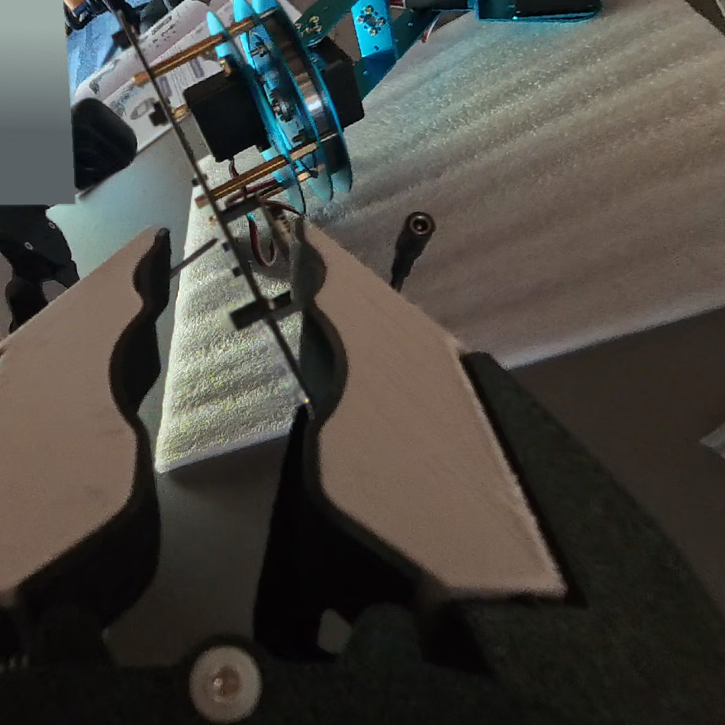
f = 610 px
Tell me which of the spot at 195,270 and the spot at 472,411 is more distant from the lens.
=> the spot at 195,270
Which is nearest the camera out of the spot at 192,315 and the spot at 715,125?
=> the spot at 715,125
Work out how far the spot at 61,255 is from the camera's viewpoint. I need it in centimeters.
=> about 35 cm
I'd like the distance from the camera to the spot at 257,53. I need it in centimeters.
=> about 29 cm
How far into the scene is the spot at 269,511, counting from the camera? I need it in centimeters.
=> about 28 cm
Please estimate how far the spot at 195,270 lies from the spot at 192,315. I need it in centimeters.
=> about 4 cm
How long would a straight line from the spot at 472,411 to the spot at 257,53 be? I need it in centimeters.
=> about 27 cm
